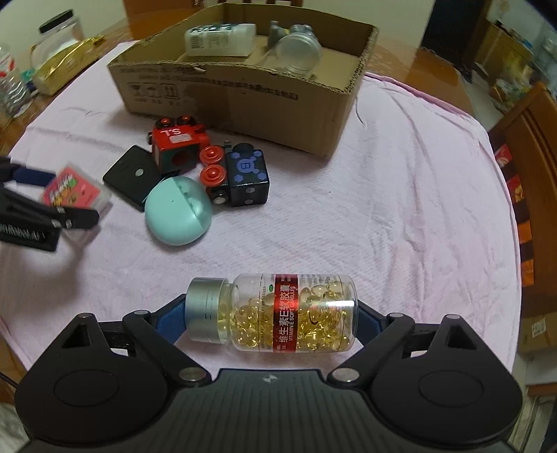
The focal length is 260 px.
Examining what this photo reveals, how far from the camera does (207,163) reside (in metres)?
0.19

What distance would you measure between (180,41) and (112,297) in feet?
1.09

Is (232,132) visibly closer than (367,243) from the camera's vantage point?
No

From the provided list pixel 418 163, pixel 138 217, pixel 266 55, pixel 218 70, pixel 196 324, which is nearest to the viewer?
pixel 196 324

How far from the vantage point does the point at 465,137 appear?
25.6 cm

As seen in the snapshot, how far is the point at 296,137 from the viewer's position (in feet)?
0.69

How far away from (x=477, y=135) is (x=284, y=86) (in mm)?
301

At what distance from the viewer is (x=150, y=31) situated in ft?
1.29

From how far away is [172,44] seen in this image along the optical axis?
256mm

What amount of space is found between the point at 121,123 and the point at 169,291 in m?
0.22

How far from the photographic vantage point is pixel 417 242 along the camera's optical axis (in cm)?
19.2

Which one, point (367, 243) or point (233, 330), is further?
point (367, 243)

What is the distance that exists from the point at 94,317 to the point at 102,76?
17.59 inches

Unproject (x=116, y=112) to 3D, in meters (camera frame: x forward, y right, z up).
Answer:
(0.261, -0.198, 0.163)

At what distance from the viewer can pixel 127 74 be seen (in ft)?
0.64

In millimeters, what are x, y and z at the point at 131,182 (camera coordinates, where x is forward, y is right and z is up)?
(205, -126, 51)

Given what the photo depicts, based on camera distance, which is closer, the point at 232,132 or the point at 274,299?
the point at 274,299

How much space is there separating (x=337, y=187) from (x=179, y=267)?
14.5 centimetres

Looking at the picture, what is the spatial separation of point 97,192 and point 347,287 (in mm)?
208

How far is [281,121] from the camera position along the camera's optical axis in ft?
0.66

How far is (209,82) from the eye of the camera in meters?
0.18

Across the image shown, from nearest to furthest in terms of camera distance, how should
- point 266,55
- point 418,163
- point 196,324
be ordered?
1. point 196,324
2. point 418,163
3. point 266,55

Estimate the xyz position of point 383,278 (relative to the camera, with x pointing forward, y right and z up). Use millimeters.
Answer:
(182, 86, -29)
